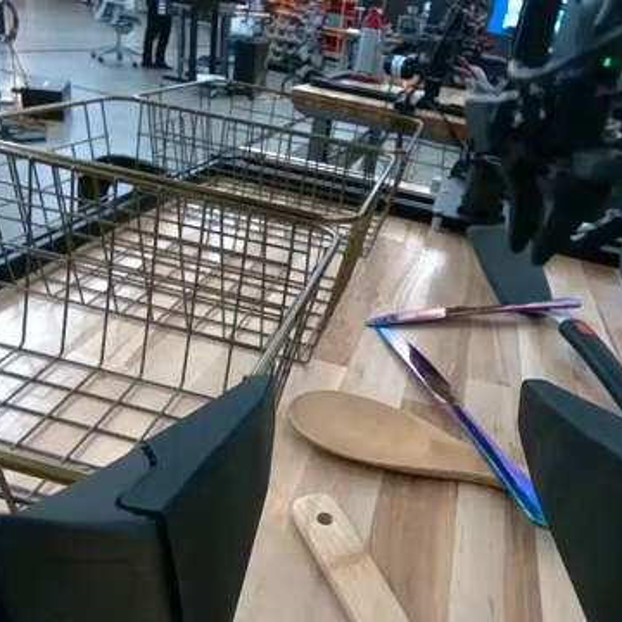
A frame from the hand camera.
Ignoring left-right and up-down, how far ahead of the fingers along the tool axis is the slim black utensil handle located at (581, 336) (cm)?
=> 34.7 cm.
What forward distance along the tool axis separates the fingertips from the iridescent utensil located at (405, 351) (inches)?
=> 12.6 in.
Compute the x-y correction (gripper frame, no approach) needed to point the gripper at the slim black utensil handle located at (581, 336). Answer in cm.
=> Right by 18.4 cm, down by 12.1 cm.
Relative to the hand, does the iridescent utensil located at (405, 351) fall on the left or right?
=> Right.
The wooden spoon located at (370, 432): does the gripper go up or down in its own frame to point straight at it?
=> Down.
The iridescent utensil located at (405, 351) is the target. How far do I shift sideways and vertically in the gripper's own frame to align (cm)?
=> Right by 3.1 cm, down by 12.4 cm.
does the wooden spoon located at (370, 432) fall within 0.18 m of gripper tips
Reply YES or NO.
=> NO.
